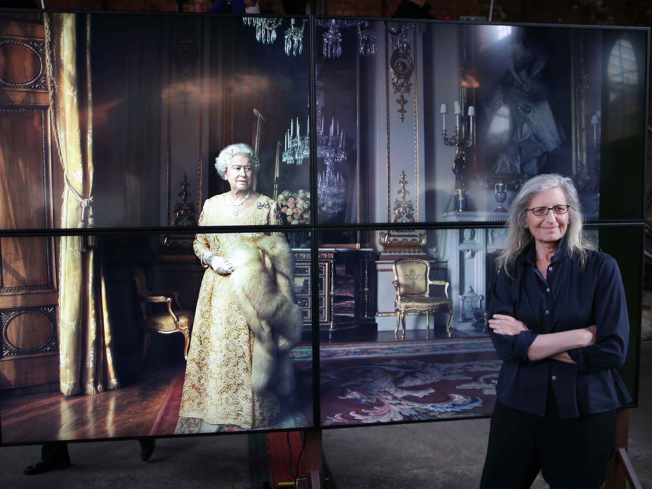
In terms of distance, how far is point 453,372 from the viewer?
2.42 m

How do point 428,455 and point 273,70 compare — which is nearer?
point 273,70

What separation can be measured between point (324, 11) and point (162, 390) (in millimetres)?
3976

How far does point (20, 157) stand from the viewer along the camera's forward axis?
86.6 inches

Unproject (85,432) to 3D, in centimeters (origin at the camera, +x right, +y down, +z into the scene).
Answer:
(-105, 82, 230)

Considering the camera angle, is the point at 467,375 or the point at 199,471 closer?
the point at 467,375

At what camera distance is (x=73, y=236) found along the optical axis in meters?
2.23

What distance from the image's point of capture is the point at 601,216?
8.19 ft

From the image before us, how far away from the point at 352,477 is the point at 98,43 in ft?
8.64

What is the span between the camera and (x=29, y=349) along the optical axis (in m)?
2.27

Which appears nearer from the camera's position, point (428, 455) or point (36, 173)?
point (36, 173)

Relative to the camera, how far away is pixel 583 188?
8.10 ft

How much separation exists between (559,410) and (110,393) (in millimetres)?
1816

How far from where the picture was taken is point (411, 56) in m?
2.31

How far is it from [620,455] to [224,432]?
194 cm

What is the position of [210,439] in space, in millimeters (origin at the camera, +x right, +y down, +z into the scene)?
(-802, 1355, 3626)

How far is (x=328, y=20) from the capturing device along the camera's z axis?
2.27 meters

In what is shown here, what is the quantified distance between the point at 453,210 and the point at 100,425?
1838mm

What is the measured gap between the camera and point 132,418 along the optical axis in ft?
7.54

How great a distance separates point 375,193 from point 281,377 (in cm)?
93

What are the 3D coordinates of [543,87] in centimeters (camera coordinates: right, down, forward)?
(102, -74, 240)
